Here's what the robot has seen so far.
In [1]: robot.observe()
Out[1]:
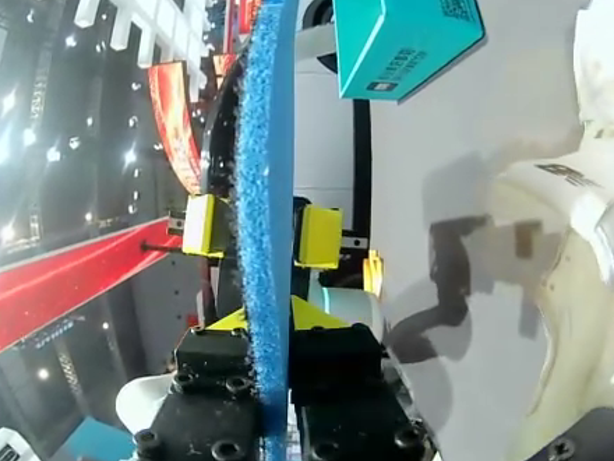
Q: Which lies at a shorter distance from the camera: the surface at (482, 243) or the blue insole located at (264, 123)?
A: the blue insole located at (264, 123)
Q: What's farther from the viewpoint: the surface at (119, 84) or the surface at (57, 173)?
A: the surface at (119, 84)
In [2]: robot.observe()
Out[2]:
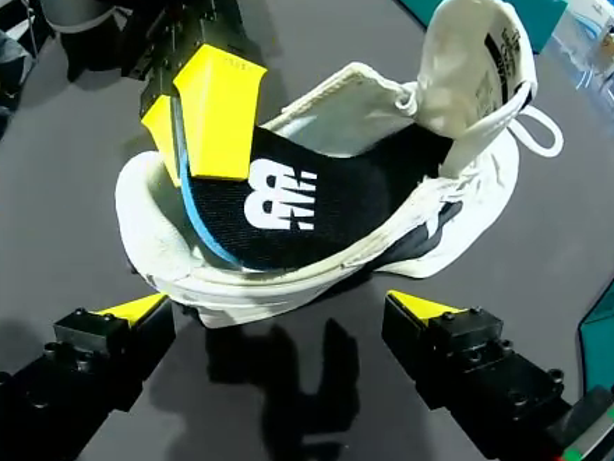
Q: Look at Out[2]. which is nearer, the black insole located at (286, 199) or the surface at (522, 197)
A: the black insole located at (286, 199)
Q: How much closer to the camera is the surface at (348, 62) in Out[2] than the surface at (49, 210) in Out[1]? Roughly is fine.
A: 3.3 meters
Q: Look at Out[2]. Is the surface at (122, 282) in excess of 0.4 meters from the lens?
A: no
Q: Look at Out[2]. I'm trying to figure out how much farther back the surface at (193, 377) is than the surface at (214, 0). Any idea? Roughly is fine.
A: about 0.1 meters
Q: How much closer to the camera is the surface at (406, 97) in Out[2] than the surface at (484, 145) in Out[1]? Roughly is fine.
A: 0.2 meters
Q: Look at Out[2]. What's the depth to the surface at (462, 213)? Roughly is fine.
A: about 0.2 meters
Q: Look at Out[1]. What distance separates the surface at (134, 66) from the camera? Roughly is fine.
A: about 4.8 meters
